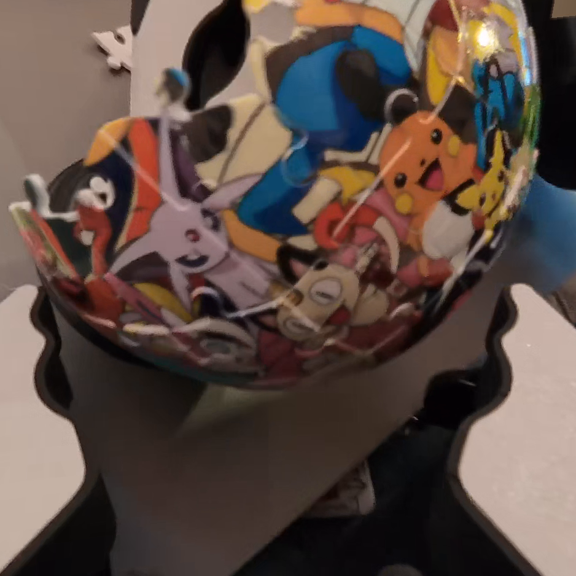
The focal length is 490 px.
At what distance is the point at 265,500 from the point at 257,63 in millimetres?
142

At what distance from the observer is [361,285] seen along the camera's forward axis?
0.090 meters

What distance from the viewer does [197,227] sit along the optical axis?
82mm

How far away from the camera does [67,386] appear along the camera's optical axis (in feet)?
0.340

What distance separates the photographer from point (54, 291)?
107 mm

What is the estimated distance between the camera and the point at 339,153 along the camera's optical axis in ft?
0.263

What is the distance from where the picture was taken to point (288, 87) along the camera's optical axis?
0.253 feet

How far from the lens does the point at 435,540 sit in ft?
0.247

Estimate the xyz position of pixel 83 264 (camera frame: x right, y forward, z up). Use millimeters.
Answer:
(-38, 91, 4)

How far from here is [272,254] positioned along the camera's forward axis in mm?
83

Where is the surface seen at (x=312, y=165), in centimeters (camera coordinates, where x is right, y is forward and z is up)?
(0.4, 7.9, 1.9)

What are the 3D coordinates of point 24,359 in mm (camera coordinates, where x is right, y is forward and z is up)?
(-50, 91, -14)

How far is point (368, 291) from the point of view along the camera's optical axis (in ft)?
0.300
